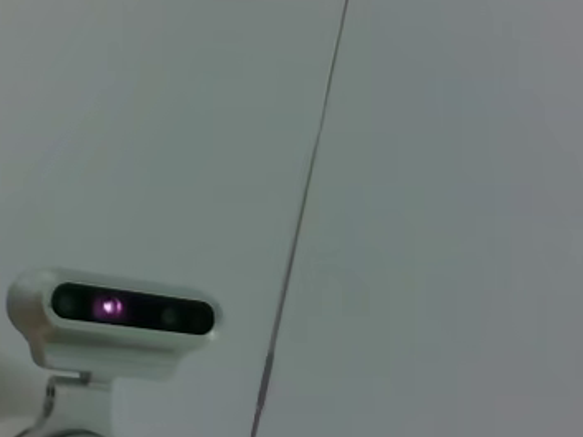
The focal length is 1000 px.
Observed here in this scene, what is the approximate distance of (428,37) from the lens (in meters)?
0.794

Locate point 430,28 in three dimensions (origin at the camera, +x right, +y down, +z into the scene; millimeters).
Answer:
(107, -147, 794)

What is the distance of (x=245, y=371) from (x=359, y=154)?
0.195 m

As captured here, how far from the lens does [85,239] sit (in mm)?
782

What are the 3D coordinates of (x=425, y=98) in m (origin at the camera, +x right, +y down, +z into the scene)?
(0.104, -0.094, 0.796)

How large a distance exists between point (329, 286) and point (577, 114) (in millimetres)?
234

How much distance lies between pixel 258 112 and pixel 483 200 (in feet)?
0.623

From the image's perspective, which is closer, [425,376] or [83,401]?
[83,401]

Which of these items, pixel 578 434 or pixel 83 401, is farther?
pixel 578 434

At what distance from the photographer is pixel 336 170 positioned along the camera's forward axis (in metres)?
0.792

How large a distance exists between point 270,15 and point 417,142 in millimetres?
151

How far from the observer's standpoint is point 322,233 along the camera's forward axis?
2.601 feet

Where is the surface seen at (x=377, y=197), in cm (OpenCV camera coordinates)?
(6.7, -1.7, 79.5)

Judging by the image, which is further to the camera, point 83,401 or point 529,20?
point 529,20

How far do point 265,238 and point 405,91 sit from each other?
0.519 ft

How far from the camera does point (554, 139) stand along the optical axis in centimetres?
80.5

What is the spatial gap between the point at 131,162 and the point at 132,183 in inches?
0.66

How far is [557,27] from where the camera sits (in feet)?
2.630

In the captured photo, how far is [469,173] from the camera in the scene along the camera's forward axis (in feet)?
2.626

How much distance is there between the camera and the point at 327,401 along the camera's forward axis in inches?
31.38

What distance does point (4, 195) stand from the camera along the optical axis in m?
0.777
